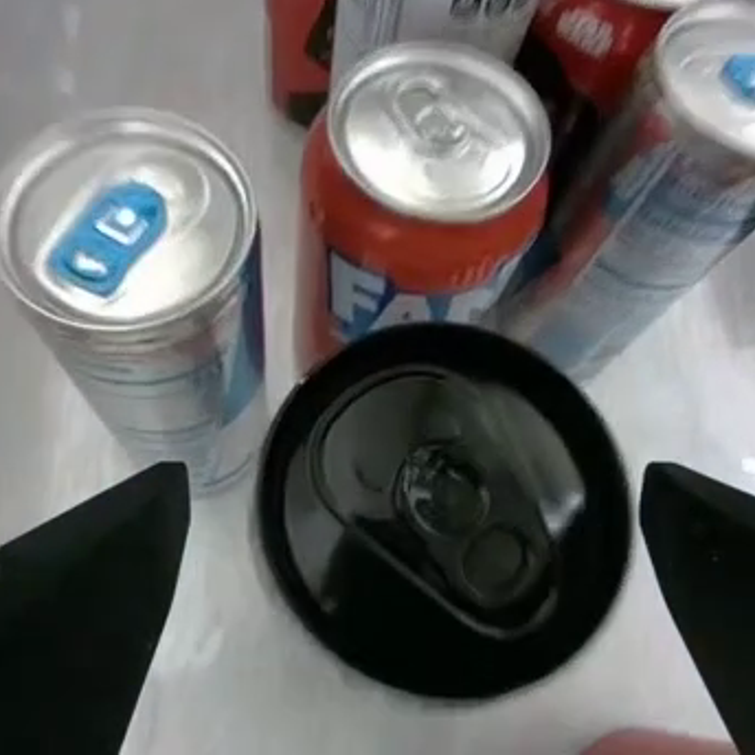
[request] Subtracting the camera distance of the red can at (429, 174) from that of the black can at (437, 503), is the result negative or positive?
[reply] Negative.
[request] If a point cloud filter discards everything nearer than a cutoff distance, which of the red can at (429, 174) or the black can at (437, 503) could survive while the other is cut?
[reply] The red can.
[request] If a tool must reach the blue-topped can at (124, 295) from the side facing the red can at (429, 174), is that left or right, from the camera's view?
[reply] Right.
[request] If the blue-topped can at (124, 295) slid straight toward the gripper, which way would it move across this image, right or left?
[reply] Right.
